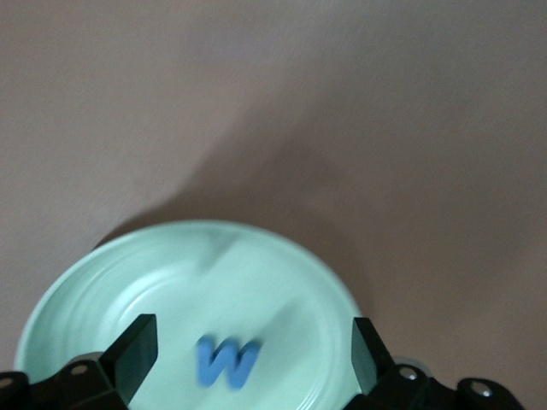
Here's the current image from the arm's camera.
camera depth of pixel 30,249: 18.9 cm
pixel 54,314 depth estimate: 18.1 cm
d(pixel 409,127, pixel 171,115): 13.9 cm
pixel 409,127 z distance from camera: 19.9 cm
